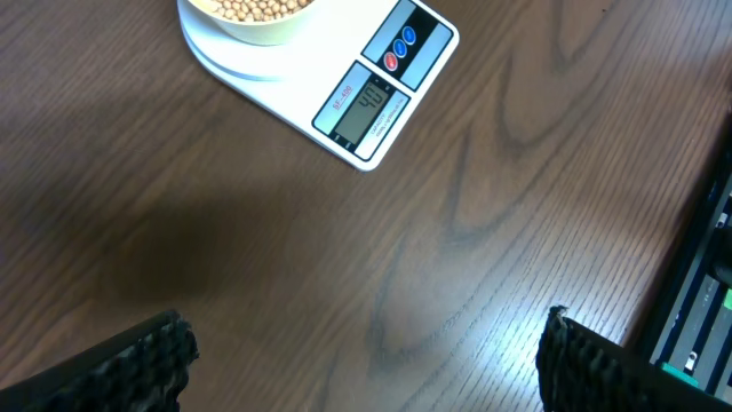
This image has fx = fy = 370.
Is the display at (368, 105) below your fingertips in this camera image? no
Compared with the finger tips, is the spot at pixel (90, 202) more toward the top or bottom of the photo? top
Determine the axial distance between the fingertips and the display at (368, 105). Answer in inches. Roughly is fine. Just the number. 9
